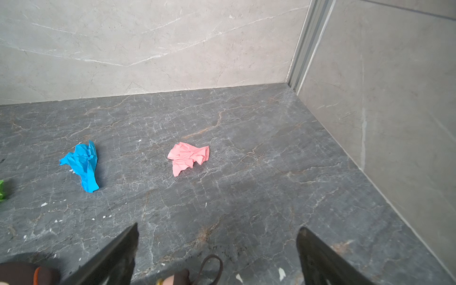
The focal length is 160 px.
If the picture were mirrored horizontally, on which side of the pink paper scrap near (184,153) would the blue scrap near (81,159) show up, left or right?
Answer:
right
If the blue scrap near (81,159) gets towed away from the middle of the image, which side goes last, left or right?
Answer:
right
Gripper yanks the pink paper scrap near (184,153) sideways, camera view: which way does it go, left or right?
Answer:
right
